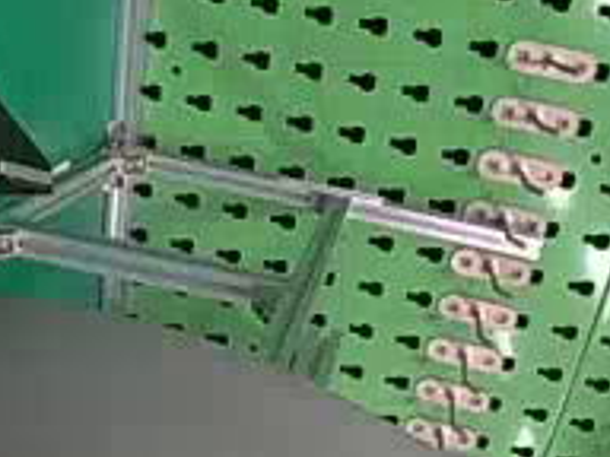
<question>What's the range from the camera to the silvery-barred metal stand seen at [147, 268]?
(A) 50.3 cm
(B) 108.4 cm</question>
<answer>A</answer>
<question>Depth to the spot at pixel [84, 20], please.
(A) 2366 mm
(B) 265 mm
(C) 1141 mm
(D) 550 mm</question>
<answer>D</answer>
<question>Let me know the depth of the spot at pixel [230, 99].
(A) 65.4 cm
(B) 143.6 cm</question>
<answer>A</answer>
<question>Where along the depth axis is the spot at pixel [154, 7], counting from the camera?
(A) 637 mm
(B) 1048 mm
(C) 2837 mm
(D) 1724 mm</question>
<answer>A</answer>
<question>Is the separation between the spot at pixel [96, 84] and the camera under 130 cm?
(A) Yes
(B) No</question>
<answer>A</answer>
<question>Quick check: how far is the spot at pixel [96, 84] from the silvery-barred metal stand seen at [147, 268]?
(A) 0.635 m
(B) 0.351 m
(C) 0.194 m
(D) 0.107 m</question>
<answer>C</answer>
